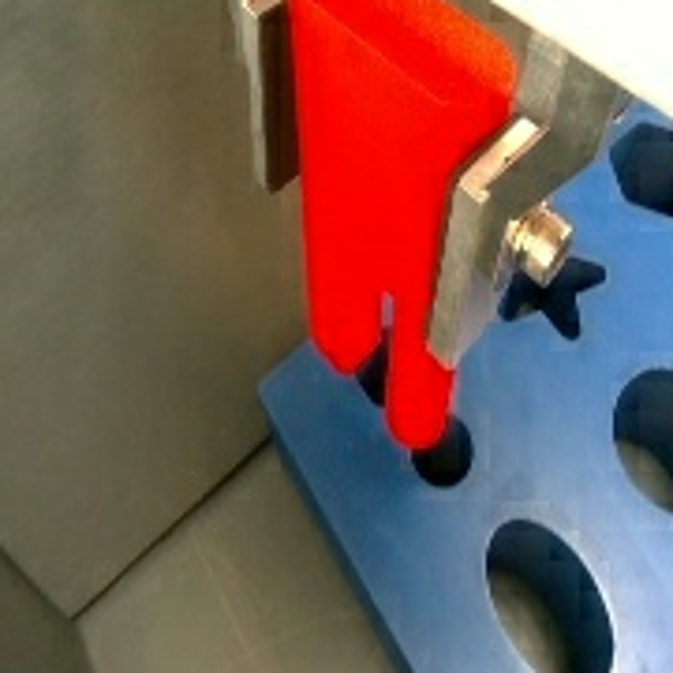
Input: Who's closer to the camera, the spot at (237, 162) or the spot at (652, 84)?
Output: spot at (652, 84)
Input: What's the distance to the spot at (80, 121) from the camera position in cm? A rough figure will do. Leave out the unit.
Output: 22
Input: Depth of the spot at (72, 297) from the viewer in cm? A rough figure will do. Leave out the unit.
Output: 23
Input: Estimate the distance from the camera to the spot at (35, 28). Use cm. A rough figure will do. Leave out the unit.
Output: 21
